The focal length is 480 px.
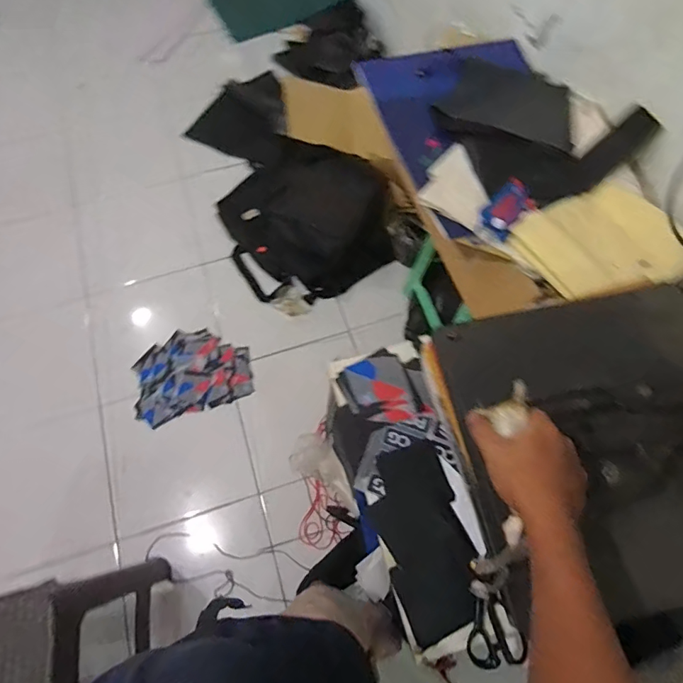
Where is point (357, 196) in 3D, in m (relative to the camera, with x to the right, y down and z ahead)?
(0.054, -0.493, 1.620)

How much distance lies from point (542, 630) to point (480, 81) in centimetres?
107.9

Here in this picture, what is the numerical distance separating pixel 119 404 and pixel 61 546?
1.310 ft

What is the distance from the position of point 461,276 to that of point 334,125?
0.95m

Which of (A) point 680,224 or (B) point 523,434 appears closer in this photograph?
(B) point 523,434

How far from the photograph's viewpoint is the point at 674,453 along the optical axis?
0.54 meters

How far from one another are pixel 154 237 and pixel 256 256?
14.76 inches

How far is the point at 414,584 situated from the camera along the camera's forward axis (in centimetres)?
71.1

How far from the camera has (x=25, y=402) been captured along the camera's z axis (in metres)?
1.43

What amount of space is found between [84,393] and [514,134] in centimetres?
135.0

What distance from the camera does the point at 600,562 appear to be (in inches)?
21.07

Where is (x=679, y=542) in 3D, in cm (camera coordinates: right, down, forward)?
(37.9, 22.5, 53.3)

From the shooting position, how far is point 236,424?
1.41 m

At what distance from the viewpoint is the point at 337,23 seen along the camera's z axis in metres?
2.05

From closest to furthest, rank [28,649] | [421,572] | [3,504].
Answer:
[421,572], [28,649], [3,504]

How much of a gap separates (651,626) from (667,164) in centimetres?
71.7

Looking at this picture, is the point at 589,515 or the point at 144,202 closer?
the point at 589,515

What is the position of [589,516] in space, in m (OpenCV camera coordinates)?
(0.289, 0.204, 0.554)

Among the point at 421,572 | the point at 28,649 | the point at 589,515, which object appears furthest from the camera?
the point at 28,649

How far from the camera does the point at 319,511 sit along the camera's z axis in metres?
1.29

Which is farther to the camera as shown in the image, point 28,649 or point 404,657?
point 404,657

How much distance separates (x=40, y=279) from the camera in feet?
5.11

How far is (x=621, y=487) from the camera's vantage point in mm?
549
